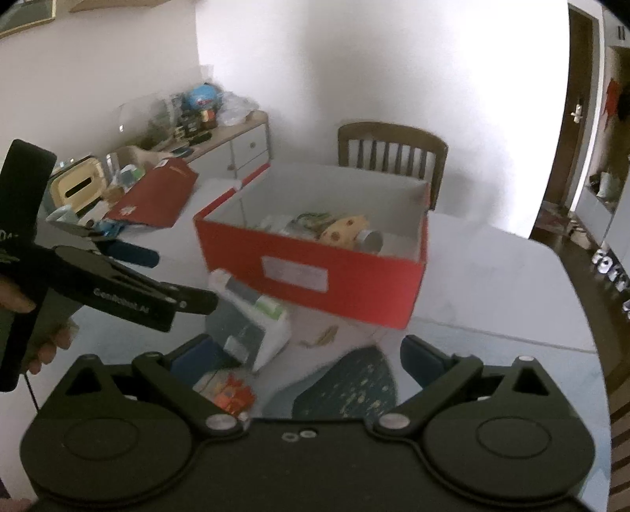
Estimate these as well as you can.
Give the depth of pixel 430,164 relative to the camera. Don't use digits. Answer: one thousand forty-five millimetres
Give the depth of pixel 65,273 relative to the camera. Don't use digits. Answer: one hundred thirteen millimetres
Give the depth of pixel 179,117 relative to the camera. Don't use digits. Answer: one thousand seventeen millimetres
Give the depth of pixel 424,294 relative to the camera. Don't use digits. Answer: three hundred eighty-one millimetres
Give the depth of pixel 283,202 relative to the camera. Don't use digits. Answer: five hundred thirty millimetres
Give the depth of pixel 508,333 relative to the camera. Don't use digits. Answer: three hundred fifteen millimetres
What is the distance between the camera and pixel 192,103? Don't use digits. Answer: one thousand seventy-eight millimetres
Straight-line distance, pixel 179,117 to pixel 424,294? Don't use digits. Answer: one thousand one hundred fifty-two millimetres
